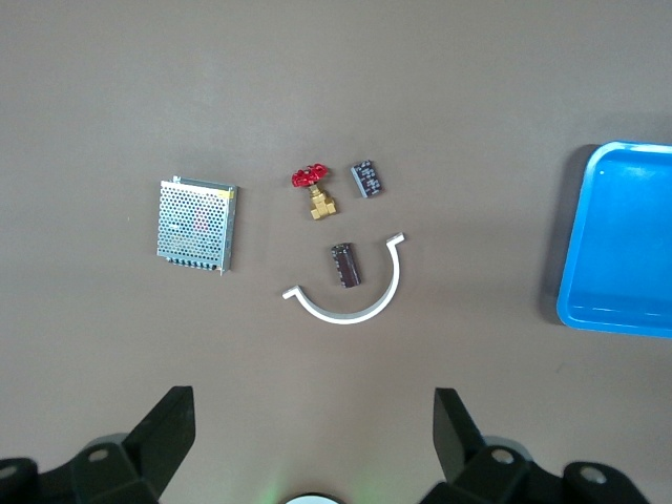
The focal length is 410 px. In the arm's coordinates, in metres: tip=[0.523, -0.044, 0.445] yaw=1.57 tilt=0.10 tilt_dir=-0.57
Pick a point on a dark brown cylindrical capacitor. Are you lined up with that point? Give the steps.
Dark brown cylindrical capacitor: pixel (341, 252)
Where the gripper would land: (348, 248)
Error right in the picture ≈ -0.009 m
Error up in the picture ≈ -0.005 m
Picture right, in the arm's axes = (cos(yaw), sin(yaw)) = (cos(1.57), sin(1.57)) = (0.001, 1.000)
Picture up, in the arm's axes = (-sin(yaw), cos(yaw)) = (-1.000, 0.001)
Move = error right · picture right + error up · picture up = -0.009 · (0.001, 1.000) + (-0.005) · (-1.000, 0.001) = (0.005, -0.009) m
Goal = tip + move = (0.523, -0.044) + (0.005, -0.009) = (0.528, -0.053) m
Length of the move = √(0.005² + (-0.009)²) = 0.010 m
Lined up (within 0.02 m)? 0.010 < 0.02, so yes
